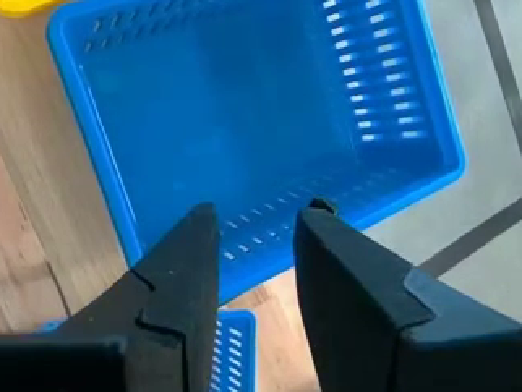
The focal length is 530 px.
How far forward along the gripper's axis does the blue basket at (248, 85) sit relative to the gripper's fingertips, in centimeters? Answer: 15
